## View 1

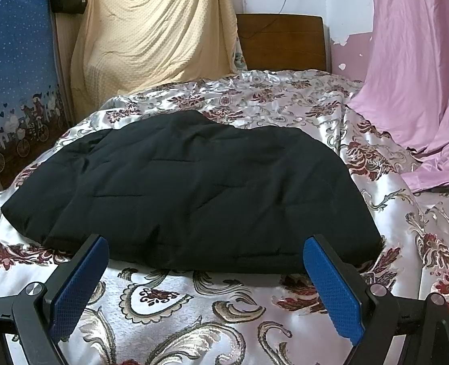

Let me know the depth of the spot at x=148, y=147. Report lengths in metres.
0.344
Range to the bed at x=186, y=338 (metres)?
0.153
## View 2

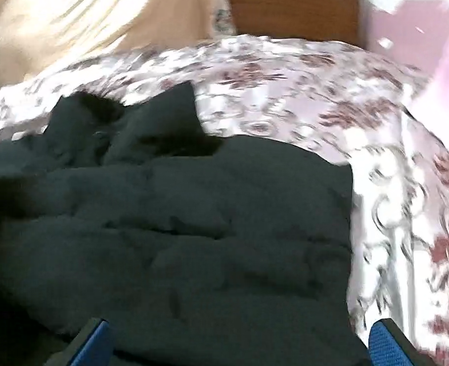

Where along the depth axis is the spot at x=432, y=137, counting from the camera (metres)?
0.407
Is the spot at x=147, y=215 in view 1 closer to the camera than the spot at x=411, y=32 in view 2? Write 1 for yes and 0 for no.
1
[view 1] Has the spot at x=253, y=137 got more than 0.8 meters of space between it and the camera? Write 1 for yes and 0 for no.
0
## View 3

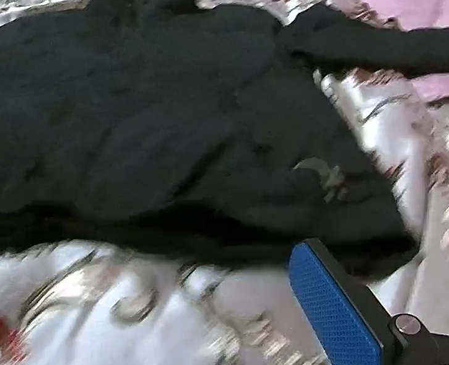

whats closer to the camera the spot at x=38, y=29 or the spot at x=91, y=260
spot at x=91, y=260
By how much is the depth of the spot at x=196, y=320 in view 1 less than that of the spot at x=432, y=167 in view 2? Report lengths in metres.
0.160
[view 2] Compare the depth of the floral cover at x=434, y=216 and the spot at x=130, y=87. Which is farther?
spot at x=130, y=87
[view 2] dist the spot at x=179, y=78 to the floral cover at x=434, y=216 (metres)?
0.592
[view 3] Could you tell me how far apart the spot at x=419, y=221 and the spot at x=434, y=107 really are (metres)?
0.292
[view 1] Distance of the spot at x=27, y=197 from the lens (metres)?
0.289
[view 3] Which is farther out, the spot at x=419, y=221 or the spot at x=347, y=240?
spot at x=419, y=221
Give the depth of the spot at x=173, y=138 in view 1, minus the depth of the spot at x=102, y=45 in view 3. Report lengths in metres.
-0.213
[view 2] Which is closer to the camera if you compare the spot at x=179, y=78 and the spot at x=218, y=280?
spot at x=218, y=280
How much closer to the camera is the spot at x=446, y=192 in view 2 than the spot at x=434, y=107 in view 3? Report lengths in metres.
0.156
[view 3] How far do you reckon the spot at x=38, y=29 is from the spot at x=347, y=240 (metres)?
0.638
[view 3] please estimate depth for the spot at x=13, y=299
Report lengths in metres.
0.176
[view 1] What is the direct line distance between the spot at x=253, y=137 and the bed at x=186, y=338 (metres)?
0.297
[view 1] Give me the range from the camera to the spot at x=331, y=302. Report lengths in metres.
0.081
